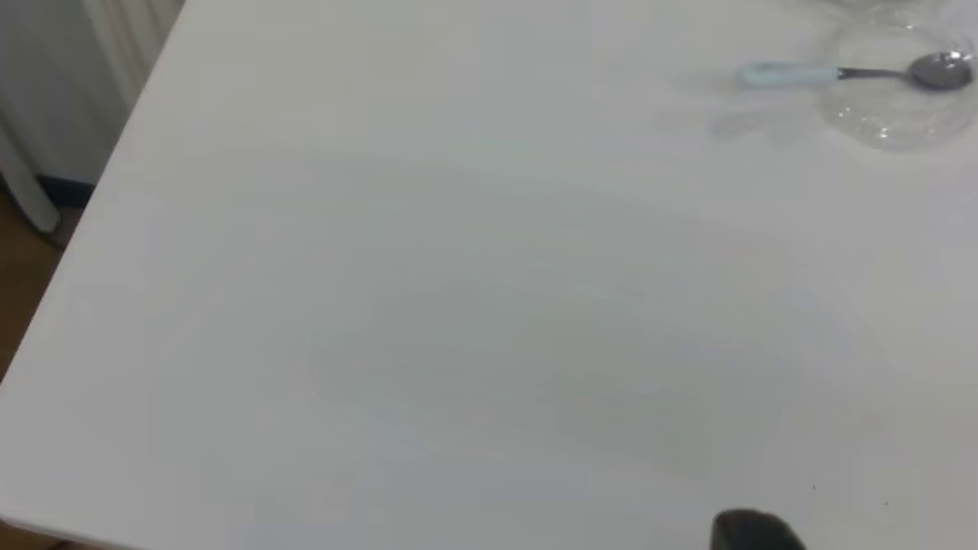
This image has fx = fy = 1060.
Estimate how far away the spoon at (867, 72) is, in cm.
56.2
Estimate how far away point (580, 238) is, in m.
0.543
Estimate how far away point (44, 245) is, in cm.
159.6
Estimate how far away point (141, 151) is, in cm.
57.5
